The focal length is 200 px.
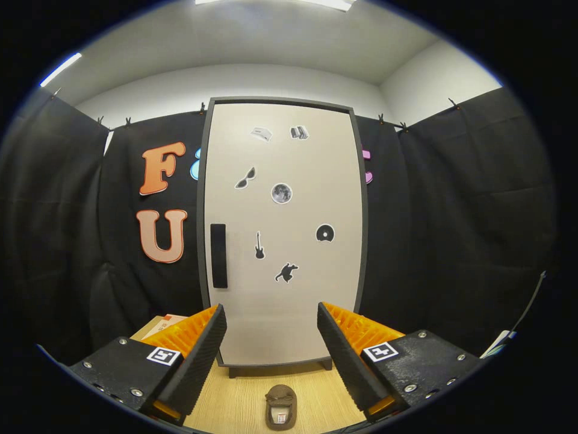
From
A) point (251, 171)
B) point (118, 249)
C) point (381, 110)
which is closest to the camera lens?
point (251, 171)

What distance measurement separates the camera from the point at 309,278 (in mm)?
393

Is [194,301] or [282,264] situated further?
[194,301]

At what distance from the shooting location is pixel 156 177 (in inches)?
33.91

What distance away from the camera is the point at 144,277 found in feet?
2.75

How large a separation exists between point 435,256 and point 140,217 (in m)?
1.64

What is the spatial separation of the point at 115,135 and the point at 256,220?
130.3 centimetres

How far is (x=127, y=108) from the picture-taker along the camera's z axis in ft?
2.70

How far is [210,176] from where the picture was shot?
0.37 meters

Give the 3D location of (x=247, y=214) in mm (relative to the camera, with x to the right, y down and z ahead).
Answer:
(-81, -5, 378)

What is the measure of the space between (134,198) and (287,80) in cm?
132.0

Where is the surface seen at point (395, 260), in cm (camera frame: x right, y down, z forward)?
(68.2, 29.9, 109.1)

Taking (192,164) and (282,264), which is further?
(192,164)

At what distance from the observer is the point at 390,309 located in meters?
1.07

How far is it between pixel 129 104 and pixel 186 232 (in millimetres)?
1223

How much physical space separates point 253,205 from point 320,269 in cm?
20.5

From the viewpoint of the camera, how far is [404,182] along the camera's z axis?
1.10m

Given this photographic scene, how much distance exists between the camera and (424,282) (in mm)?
897

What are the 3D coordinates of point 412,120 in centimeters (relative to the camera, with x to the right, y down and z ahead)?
(90.7, -79.4, 103.8)

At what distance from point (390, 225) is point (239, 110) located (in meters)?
1.08

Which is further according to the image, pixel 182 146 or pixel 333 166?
pixel 182 146

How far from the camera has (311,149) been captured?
40.8 centimetres

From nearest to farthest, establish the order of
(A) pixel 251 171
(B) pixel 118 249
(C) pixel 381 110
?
(A) pixel 251 171 → (B) pixel 118 249 → (C) pixel 381 110
